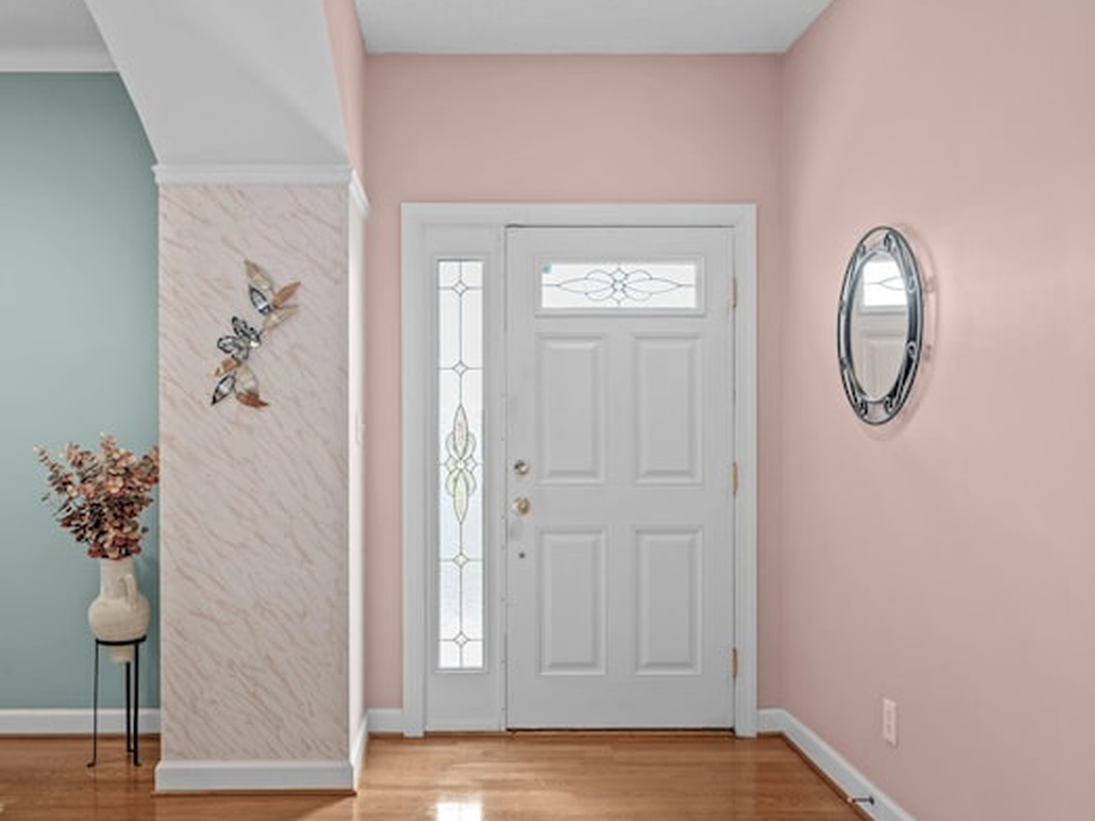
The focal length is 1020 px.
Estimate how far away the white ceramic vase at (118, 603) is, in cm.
381.2
